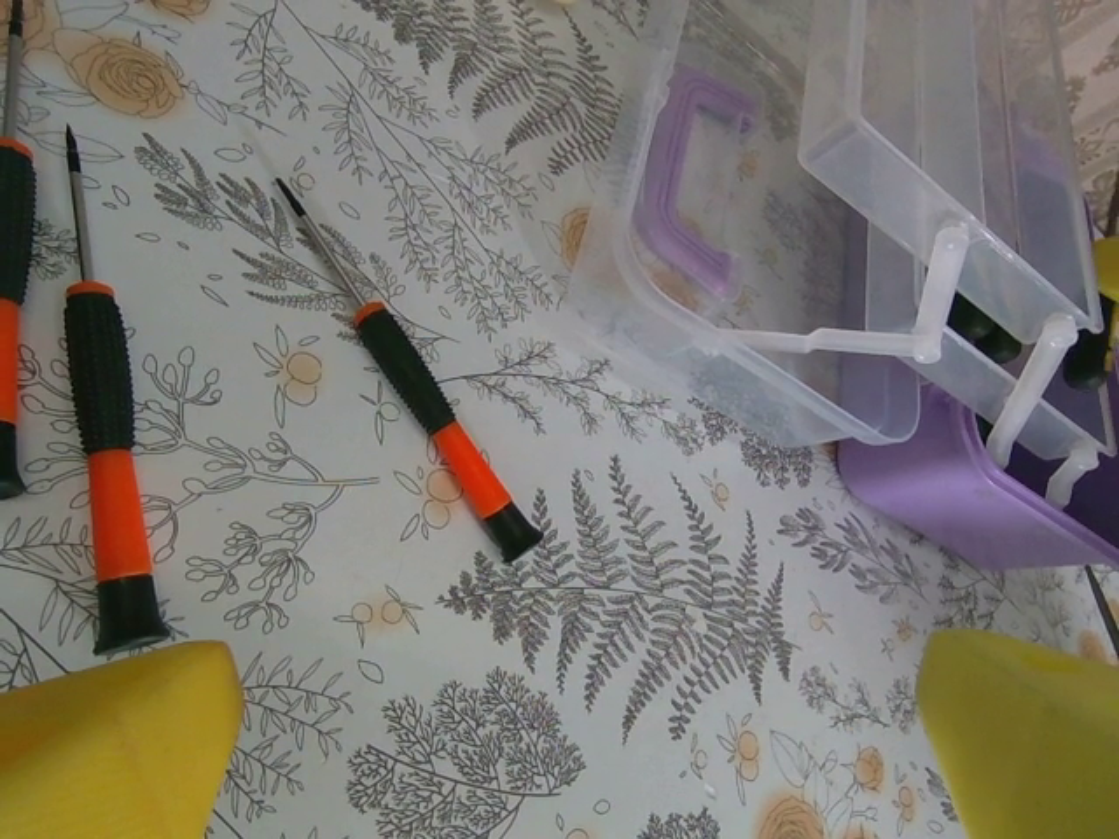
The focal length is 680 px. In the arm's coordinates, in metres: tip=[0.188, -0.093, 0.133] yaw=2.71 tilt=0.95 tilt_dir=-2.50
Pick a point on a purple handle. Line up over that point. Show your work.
Purple handle: pixel (693, 91)
Spot straight below the gripper: (337, 669)
Offset right in the image: about 0.155 m
Offset up in the image: about 0.284 m
Image right, in the arm's axes = (cos(yaw), sin(yaw)) = (cos(2.71), sin(2.71)) = (-0.908, 0.418)
Image up, in the arm's axes = (-sin(yaw), cos(yaw)) = (-0.418, -0.908)
Move = offset right * image right + offset up * image up = 0.155 * (-0.908, 0.418) + 0.284 * (-0.418, -0.908) = (-0.259, -0.193) m
Target = tip + move = (0.188, -0.093) + (-0.259, -0.193) = (-0.071, -0.286) m
Length of the move = sqrt((-0.259)^2 + (-0.193)^2) = 0.323 m
Lined up already (within 0.02 m)? 0.323 >= 0.02, so no
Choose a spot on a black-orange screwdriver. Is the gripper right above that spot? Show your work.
Black-orange screwdriver: pixel (382, 336)
Spot straight below the gripper: (337, 669)
Offset right in the image: about 0.002 m
Offset up in the image: about 0.101 m
Image right, in the arm's axes = (cos(yaw), sin(yaw)) = (cos(2.71), sin(2.71)) = (-0.908, 0.418)
Image up, in the arm's axes = (-sin(yaw), cos(yaw)) = (-0.418, -0.908)
Move = offset right * image right + offset up * image up = 0.002 * (-0.908, 0.418) + 0.101 * (-0.418, -0.908) = (-0.044, -0.091) m
Target = tip + move = (0.188, -0.093) + (-0.044, -0.091) = (0.144, -0.184) m
Length of the move = sqrt((-0.044)^2 + (-0.091)^2) = 0.101 m
Lined up (within 0.02 m)? 0.101 >= 0.02, so no
